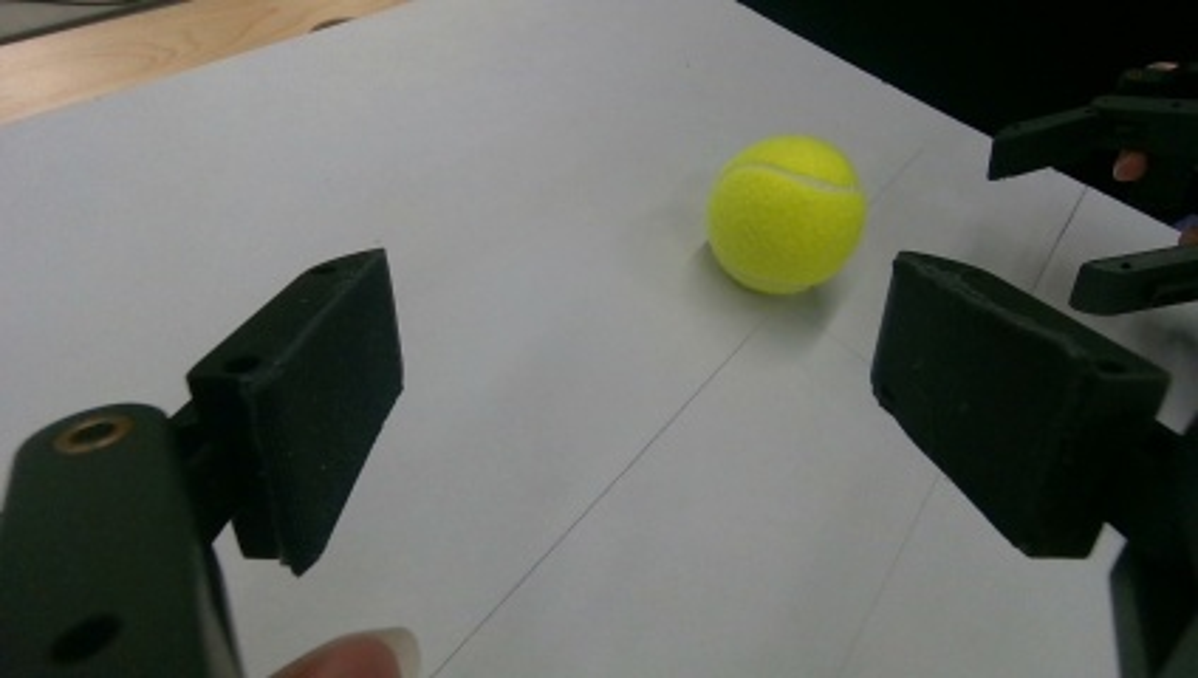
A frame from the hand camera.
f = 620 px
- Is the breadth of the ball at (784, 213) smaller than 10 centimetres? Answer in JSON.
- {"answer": true}
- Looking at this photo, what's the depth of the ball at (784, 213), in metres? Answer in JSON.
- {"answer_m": 0.239}
